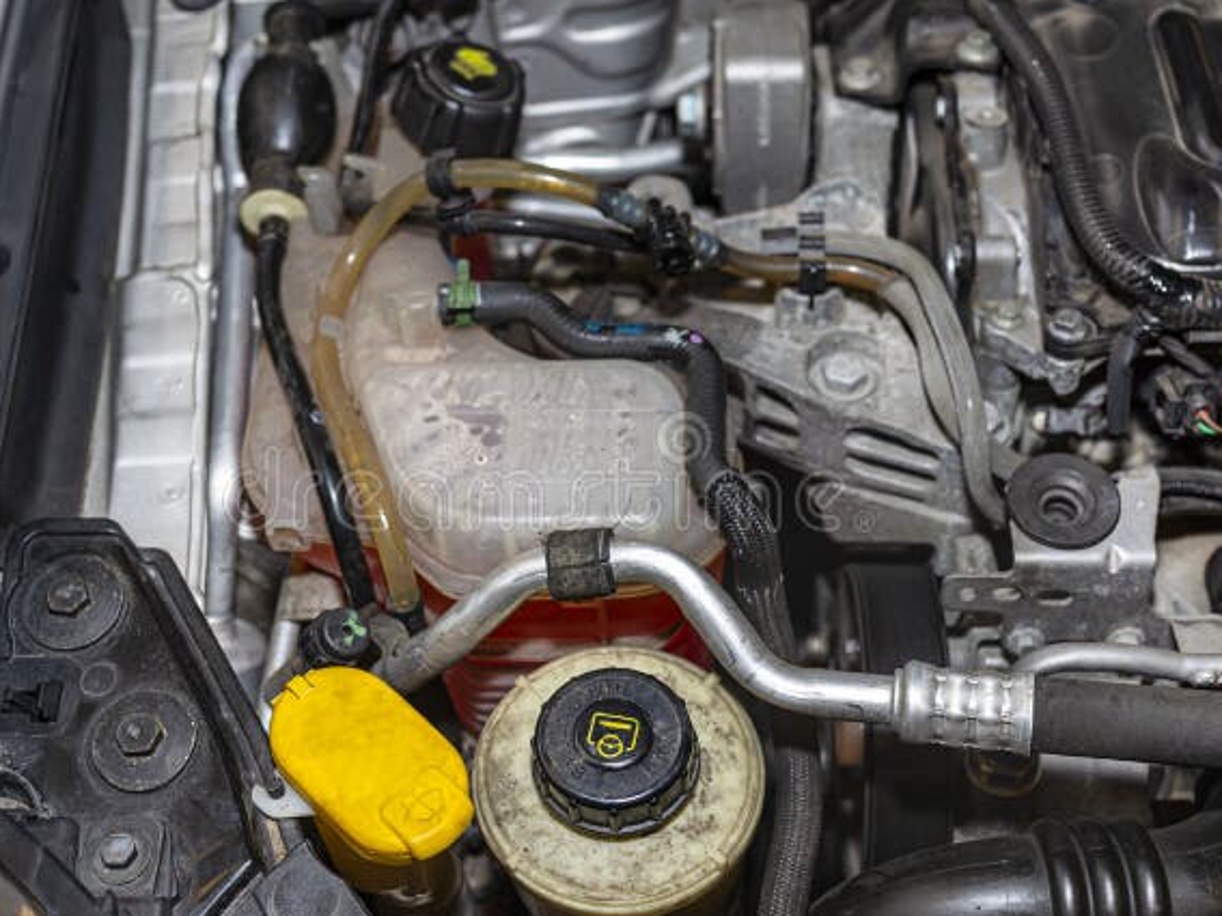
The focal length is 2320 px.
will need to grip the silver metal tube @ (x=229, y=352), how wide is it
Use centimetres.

1.4 cm

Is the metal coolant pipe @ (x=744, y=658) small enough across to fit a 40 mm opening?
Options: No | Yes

Yes

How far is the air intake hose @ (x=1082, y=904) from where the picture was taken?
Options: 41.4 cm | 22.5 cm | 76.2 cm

76.2 cm

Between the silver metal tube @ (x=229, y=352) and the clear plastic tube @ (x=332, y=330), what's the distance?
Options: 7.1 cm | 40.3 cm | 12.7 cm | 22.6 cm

7.1 cm

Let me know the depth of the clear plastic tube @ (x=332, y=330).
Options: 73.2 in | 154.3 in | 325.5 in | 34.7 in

34.7 in

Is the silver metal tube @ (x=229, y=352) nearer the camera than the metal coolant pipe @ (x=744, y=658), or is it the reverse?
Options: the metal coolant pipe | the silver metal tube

the metal coolant pipe

